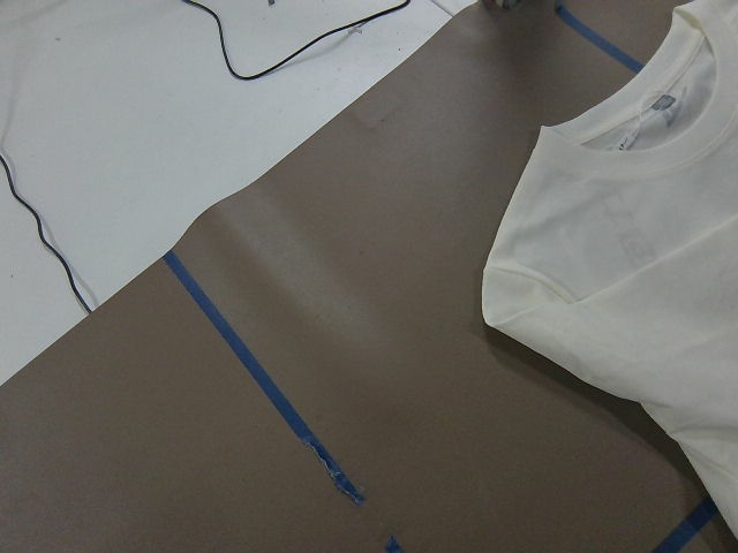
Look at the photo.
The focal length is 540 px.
distance from the surface at (x=475, y=517) to the surface at (x=627, y=237) is roughly 23 cm
The camera depth at the surface at (x=627, y=237) is 40 cm.
Seen from the camera, the surface at (x=555, y=245) lies at a depth of 41 cm.
